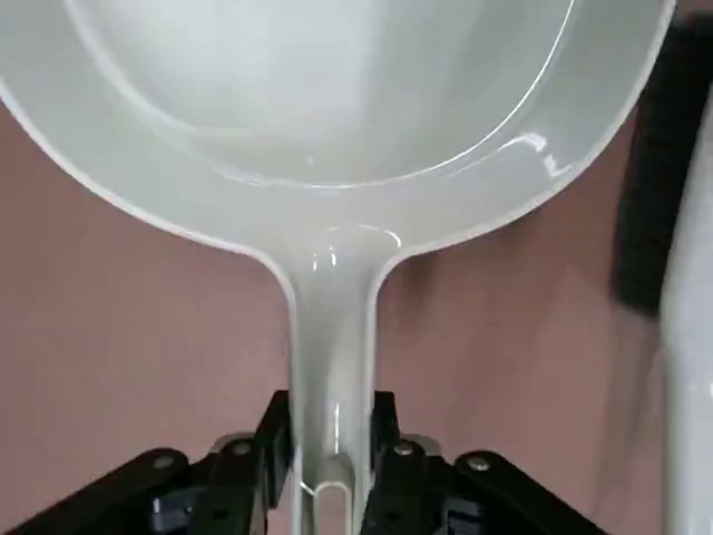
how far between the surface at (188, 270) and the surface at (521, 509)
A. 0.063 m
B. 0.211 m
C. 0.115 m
B

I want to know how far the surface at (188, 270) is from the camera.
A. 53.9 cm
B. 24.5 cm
B

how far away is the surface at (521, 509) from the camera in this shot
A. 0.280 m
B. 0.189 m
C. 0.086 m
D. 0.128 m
C

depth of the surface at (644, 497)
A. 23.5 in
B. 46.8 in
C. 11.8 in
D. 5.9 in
C

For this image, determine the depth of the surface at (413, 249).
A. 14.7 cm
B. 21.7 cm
A

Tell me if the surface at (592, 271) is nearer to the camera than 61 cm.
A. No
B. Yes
B

